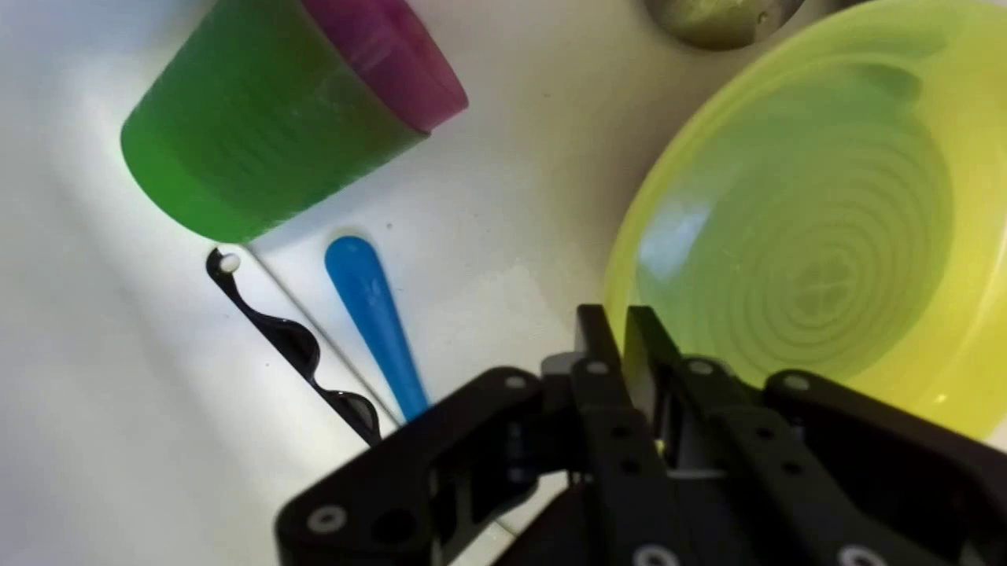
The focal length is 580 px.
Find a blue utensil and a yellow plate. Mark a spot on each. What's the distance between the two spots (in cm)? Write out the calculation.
Blue utensil: at (355, 270), depth ~ 25.0 cm
Yellow plate: at (809, 252), depth ~ 21.3 cm
Gap in the image plane ~ 17.7 cm
Depth gap = 25.0 - 21.3 = 3.7 cm
Distance = sqrt(gap in the image plane**2 + depth gap**2) = sqrt(17.7**2 + 3.7**2) = 18.1 cm
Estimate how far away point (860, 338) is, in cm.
22.9
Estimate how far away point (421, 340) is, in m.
0.264
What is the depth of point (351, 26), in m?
0.163
